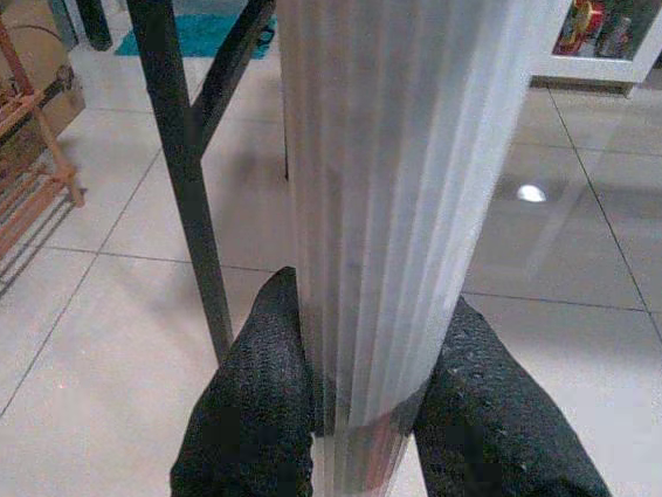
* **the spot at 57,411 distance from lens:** 77.9 centimeters
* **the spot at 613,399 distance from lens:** 81.9 centimeters
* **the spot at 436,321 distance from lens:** 6.1 centimeters
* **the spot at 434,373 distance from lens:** 6.9 centimeters
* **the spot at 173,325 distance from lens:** 88.4 centimeters
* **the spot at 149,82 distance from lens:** 39.9 centimeters
